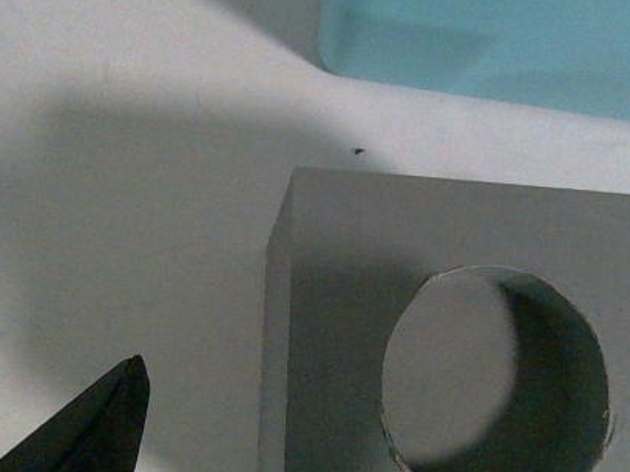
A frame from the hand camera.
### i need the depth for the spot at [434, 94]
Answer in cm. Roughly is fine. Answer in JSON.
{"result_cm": 23}

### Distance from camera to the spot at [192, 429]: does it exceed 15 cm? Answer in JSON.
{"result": true}

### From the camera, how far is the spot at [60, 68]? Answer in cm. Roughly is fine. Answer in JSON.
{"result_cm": 21}

